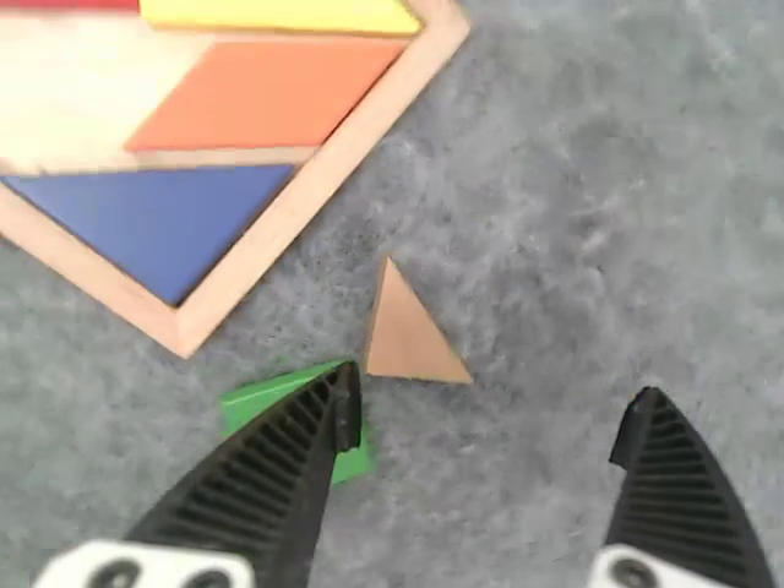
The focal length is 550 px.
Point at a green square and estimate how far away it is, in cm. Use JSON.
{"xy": [249, 401], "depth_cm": 15.5}
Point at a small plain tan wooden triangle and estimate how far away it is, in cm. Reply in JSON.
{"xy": [409, 348], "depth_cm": 16.8}
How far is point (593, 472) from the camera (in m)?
0.200
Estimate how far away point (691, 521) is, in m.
0.085
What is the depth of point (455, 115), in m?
0.165
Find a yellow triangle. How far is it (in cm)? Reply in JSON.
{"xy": [387, 17], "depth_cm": 15.2}
